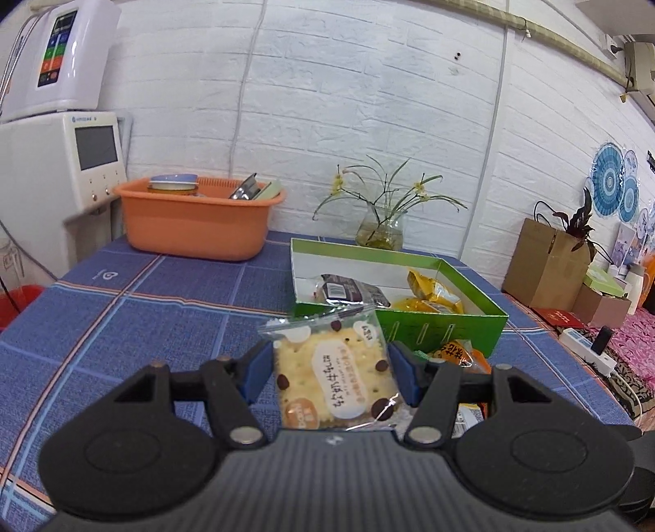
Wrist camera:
[request] How far does the camera sit from the cracker packet at pixel (333, 378)?
[reply] 136 mm
[request] From the viewpoint of this shot, is the green box at pixel (442, 323) under 800 mm away?
[reply] yep
[request] Depth-wise, which is further back, the point at (309, 62) or the point at (466, 334)?
[reply] the point at (309, 62)
[request] Work out how far the green box at pixel (442, 323) is from the cracker packet at pixel (333, 378).
[reply] 238 mm
[request] Tell me how far into the scene the point at (274, 119) sits, measured from the camera.
[reply] 652 mm
